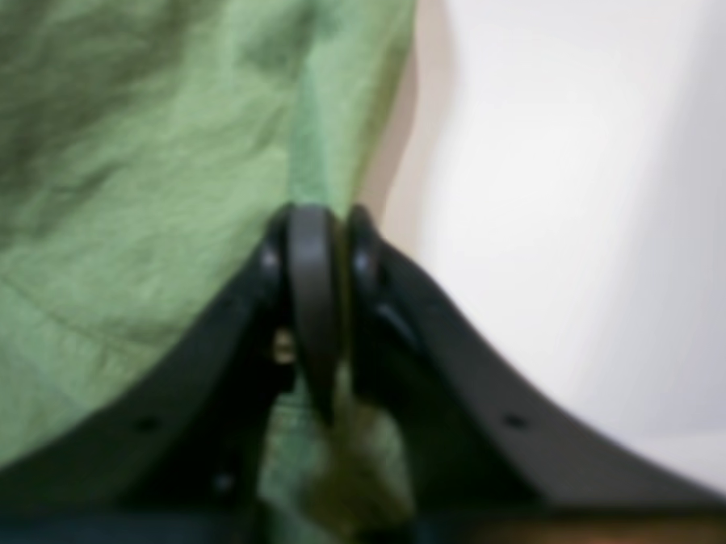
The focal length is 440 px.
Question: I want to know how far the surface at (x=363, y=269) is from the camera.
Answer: The surface at (x=363, y=269) sits 3.6 inches from the camera.

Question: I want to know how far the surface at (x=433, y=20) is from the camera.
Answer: The surface at (x=433, y=20) sits 4.6 inches from the camera.

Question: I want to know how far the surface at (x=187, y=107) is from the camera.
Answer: The surface at (x=187, y=107) sits 4.6 inches from the camera.

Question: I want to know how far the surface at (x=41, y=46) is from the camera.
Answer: The surface at (x=41, y=46) sits 4.3 inches from the camera.

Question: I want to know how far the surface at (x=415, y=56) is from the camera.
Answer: The surface at (x=415, y=56) sits 4.6 inches from the camera.

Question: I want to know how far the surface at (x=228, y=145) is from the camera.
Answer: The surface at (x=228, y=145) sits 4.6 inches from the camera.

